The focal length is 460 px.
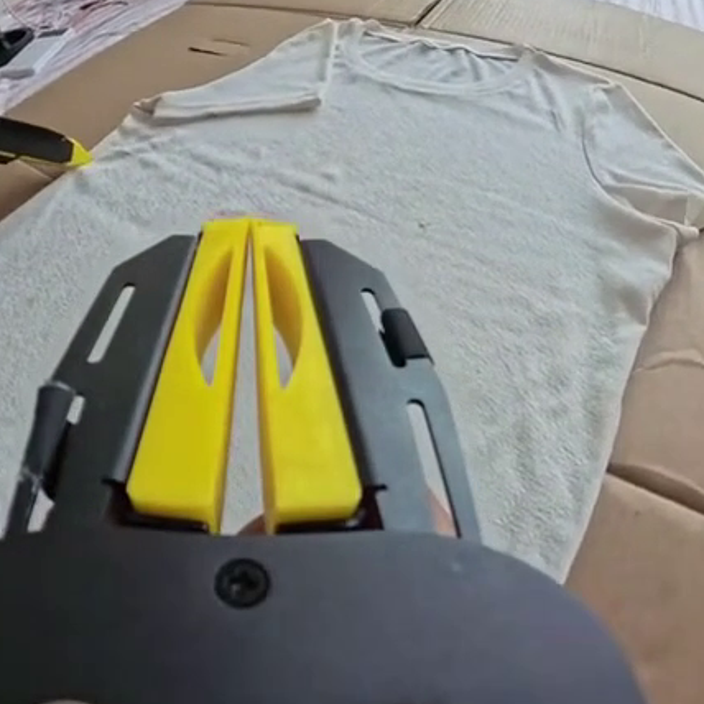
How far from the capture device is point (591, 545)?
0.922ft

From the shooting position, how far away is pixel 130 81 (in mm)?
593

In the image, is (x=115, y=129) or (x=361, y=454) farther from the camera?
(x=115, y=129)

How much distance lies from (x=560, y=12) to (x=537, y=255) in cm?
60.1

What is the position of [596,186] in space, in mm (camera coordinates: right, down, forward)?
(256, -149, 427)

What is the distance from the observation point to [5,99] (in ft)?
2.023

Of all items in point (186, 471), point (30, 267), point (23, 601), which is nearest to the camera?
point (23, 601)

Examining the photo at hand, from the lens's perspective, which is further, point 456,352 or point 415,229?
point 415,229

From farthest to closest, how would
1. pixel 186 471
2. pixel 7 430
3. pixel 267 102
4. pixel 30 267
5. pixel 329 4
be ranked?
pixel 329 4 → pixel 267 102 → pixel 30 267 → pixel 7 430 → pixel 186 471

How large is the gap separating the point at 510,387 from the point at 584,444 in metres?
0.067

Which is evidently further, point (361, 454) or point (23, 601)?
point (361, 454)

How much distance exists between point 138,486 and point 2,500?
0.334 m

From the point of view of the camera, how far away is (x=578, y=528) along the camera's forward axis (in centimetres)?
28.2

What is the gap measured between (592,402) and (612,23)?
721 millimetres

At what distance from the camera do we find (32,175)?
0.476m

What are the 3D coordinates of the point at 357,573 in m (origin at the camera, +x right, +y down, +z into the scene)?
(0.002, 0.027, 0.056)

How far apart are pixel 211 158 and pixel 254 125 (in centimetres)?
7.4

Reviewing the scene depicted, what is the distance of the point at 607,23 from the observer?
62.8 centimetres

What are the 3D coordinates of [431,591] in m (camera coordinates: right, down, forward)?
(0.011, 0.030, 0.056)

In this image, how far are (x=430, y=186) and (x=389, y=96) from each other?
171mm

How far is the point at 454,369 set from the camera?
34.4 centimetres

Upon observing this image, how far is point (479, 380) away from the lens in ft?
1.111

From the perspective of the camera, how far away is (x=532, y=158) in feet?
1.479
